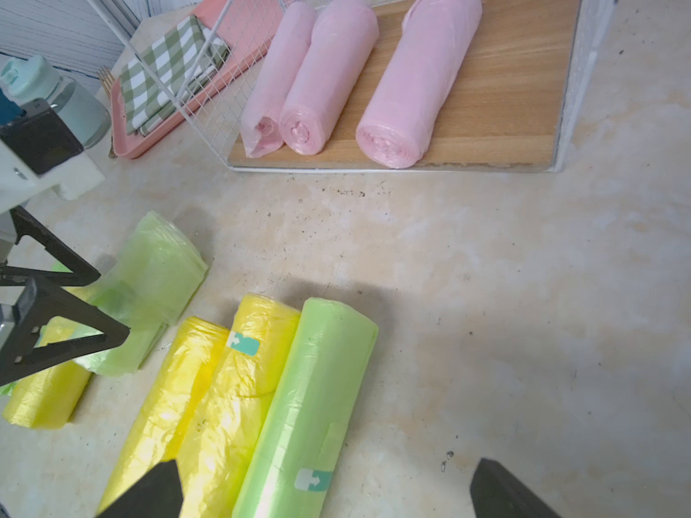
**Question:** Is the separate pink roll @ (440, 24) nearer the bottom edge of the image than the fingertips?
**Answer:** No.

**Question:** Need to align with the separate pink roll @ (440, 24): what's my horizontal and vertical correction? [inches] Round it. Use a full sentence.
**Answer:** In the wrist camera view, aligning the jaws with the separate pink roll @ (440, 24) takes a move of 3 in to the right and 6 in up.

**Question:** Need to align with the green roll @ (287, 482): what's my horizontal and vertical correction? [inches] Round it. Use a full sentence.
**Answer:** In the wrist camera view, aligning the jaws with the green roll @ (287, 482) takes a move of 1 in to the left and 3 in down.

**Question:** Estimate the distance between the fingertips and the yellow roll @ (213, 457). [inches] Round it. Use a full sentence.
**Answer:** The yellow roll @ (213, 457) is located 5 in from the end effector's fingertips.

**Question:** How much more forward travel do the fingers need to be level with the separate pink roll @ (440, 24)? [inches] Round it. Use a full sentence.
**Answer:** The remaining forward travel before the fingers are even with the separate pink roll @ (440, 24) is 8 in.

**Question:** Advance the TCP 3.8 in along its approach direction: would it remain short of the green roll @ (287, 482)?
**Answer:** No

